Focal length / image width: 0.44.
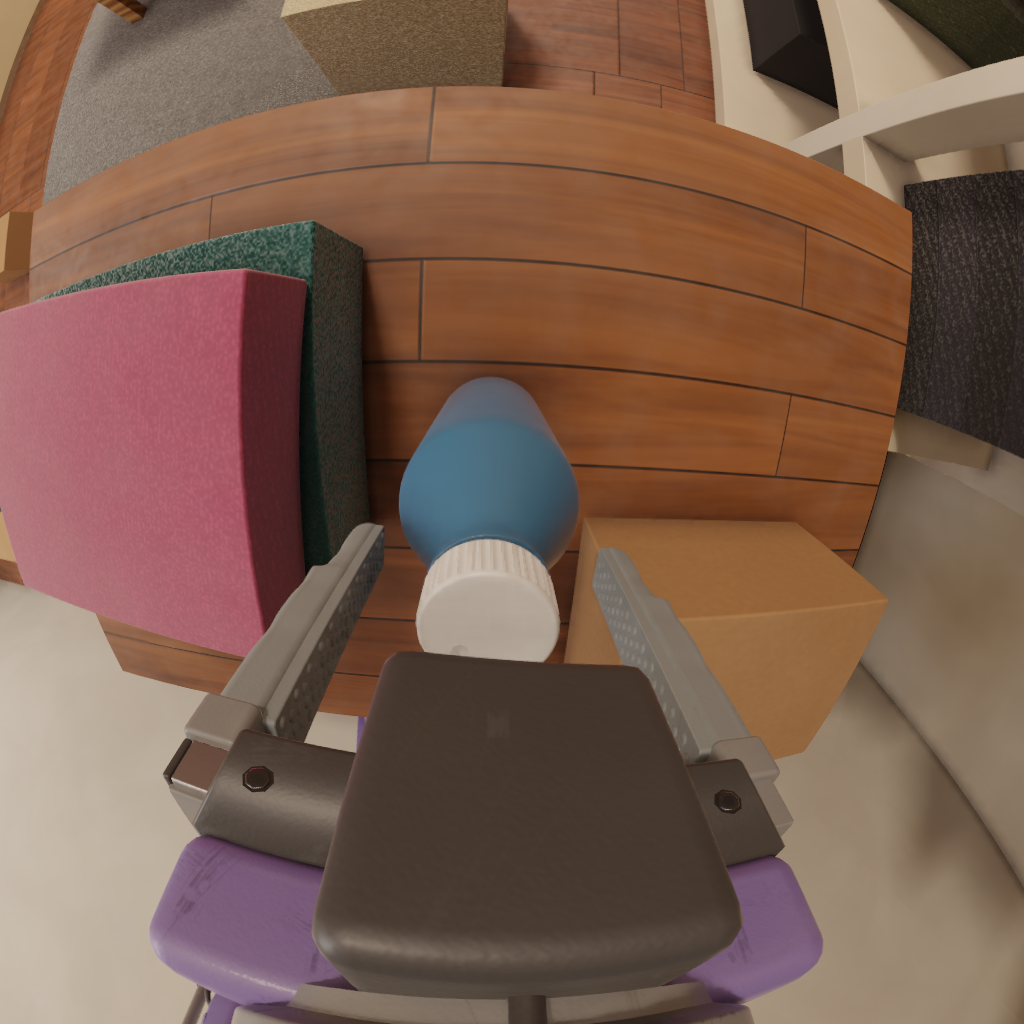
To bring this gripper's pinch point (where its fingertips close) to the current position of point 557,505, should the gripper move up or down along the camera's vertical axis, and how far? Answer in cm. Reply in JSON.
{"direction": "up", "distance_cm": 1.9}

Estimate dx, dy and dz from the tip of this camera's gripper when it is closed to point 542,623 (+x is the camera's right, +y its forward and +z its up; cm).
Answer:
(1.5, -6.7, -0.9)

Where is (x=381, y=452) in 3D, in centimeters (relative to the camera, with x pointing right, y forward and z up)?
(-9.3, 30.7, 4.2)

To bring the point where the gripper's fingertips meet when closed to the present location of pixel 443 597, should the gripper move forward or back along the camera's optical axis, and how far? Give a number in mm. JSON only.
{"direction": "back", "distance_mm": 71}

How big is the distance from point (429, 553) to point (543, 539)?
3.6 cm

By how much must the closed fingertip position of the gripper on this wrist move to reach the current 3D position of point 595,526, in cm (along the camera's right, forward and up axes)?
(6.8, 15.0, 0.6)

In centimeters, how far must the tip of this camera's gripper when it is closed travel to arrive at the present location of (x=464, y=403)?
7.3

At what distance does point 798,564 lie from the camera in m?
0.27

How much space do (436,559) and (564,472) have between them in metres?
0.06

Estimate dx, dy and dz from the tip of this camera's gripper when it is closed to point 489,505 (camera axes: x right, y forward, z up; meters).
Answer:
(0.001, -0.039, 0.019)

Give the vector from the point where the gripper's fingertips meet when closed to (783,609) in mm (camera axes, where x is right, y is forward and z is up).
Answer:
(165, 54, -39)

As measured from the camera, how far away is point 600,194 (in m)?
0.24

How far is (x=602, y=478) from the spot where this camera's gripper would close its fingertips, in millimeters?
176

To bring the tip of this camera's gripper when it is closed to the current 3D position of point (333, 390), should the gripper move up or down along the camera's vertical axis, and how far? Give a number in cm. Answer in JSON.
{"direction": "up", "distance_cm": 8.4}

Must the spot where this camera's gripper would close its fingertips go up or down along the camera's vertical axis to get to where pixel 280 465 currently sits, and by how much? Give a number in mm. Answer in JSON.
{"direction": "up", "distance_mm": 39}

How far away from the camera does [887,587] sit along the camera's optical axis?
1095mm

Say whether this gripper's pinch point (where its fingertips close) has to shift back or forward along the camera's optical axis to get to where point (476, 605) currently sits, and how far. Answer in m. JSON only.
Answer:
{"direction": "back", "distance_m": 0.070}

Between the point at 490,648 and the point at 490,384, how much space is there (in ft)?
0.58

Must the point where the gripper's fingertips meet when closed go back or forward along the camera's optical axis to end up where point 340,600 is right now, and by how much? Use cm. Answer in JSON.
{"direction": "back", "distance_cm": 5.7}

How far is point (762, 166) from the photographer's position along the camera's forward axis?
22.6 cm
